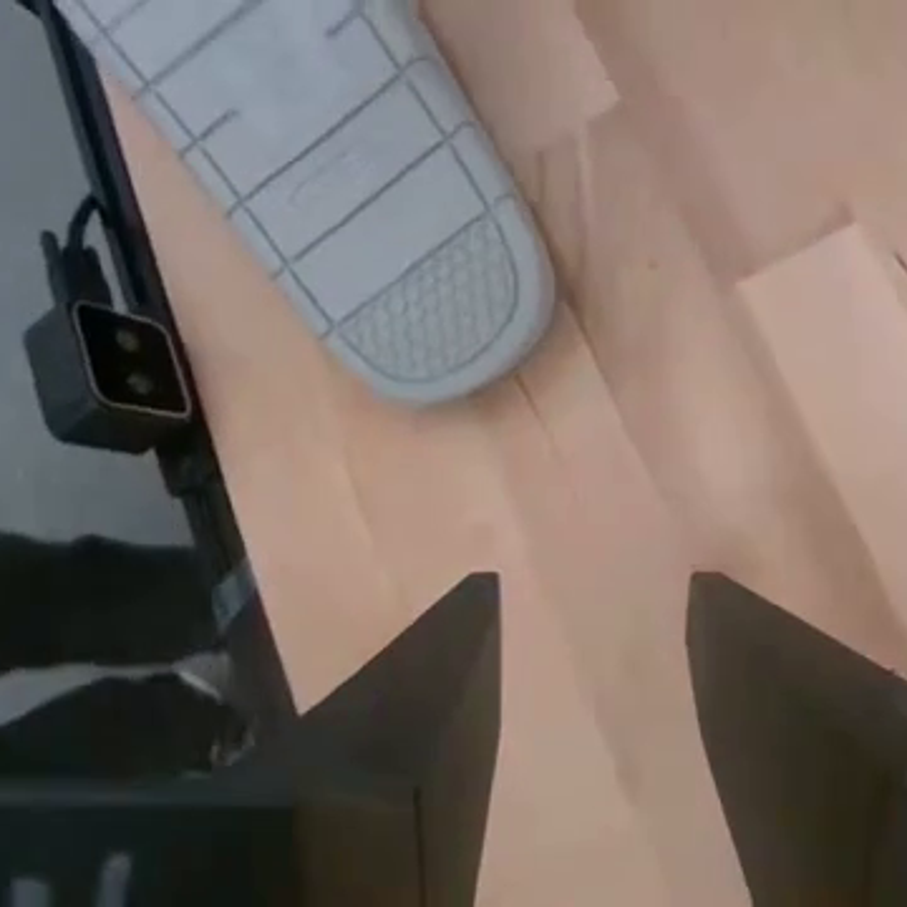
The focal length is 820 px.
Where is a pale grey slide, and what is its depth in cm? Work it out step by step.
Location: (301, 96)
Edges: (232, 226), (443, 58)
Size in the image = sqrt((443 - 232)**2 + (226 - 58)**2) = 270 px
True size ~ 8.7 cm
Distance from the camera = focal length * true size / size in the image = 820 * 8.7 / 270 = 26.4 cm
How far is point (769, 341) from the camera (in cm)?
25.6
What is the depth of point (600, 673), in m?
0.262
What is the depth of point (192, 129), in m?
0.268
